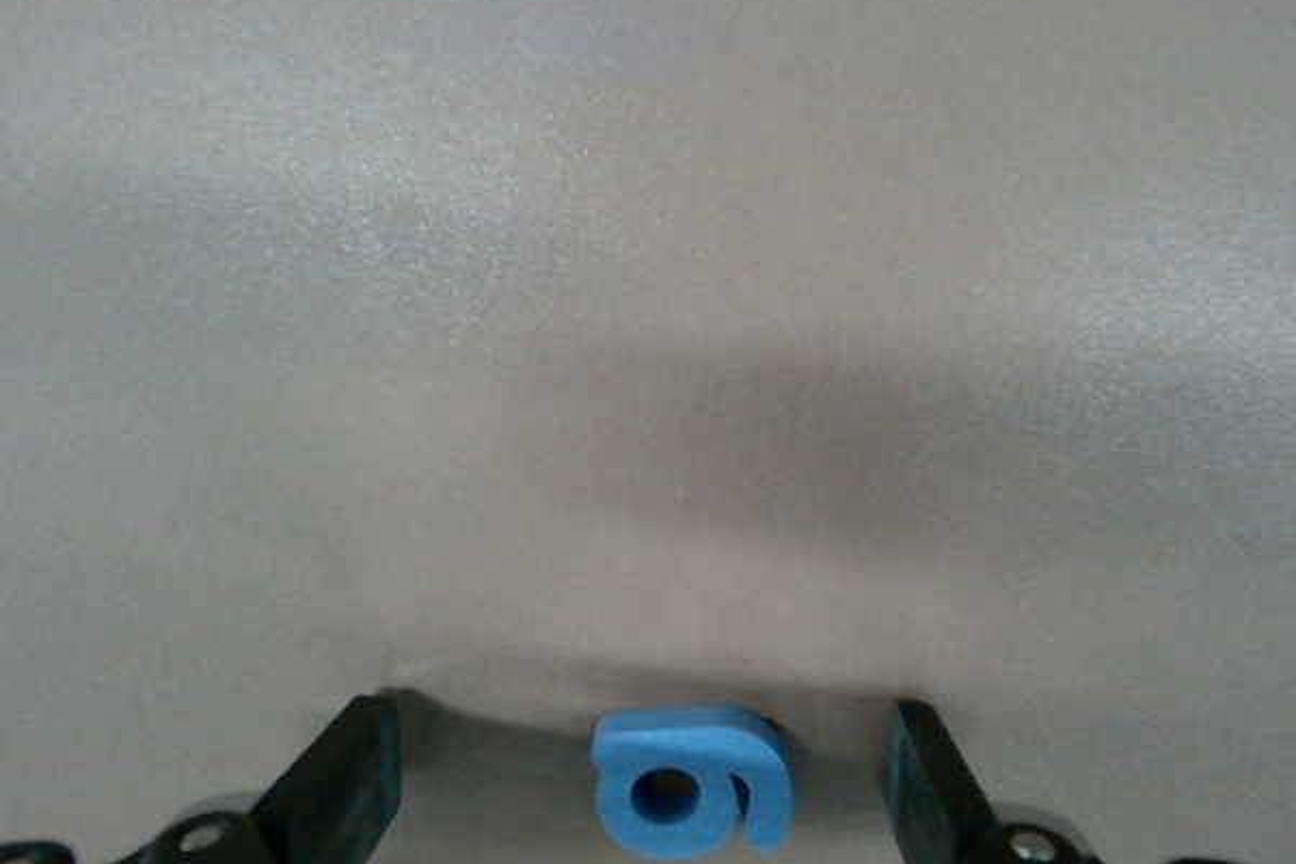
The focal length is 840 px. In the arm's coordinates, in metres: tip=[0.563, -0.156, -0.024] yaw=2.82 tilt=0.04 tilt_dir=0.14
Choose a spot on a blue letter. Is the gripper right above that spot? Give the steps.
Blue letter: at (692, 780)
Going straight down, the gripper lands at: (645, 742)
Offset right in the picture ≈ 0.011 m
Offset up in the picture ≈ 0.003 m
Picture right, in the arm's axes = (cos(yaw), sin(yaw)) = (cos(2.82), sin(2.82)) = (-0.949, 0.316)
Picture up, in the arm's axes = (-sin(yaw), cos(yaw)) = (-0.316, -0.949)
Move = offset right × picture right + offset up × picture up = 0.011 × (-0.949, 0.316) + 0.003 × (-0.316, -0.949) = (-0.011, 0.001) m
Target = tip + move = (0.563, -0.156) + (-0.011, 0.001) = (0.552, -0.155) m
Length of the move = √((-0.011)² + 0.001²) = 0.011 m
Lined up (within 0.02 m)? 0.011 < 0.02, so yes
